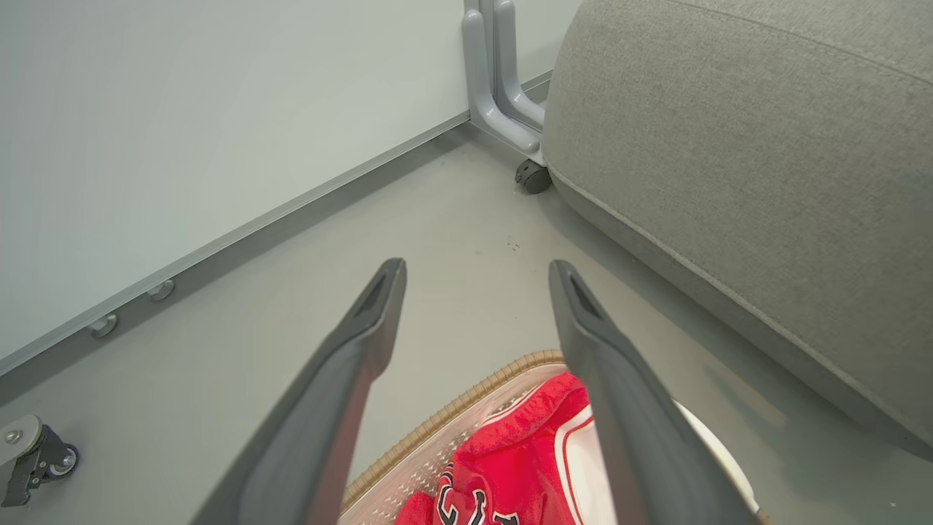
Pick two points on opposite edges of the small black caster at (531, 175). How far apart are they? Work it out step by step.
Real size ≈ 6.1 cm
Edge pixels: (520, 164), (545, 189)
Size in the image = √((545 − 520)² + (189 − 164)²) = 35 px
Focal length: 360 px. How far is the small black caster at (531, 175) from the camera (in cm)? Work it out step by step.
Distance = focal length × real size / size in the image = 360 × 6.1 / 35 = 62.7 cm
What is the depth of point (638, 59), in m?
0.315
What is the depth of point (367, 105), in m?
0.523
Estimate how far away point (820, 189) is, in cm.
24.3
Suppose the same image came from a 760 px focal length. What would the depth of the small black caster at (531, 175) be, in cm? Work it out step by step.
Distance = focal length × real size / size in the image = 760 × 6.1 / 35 = 132.5 cm
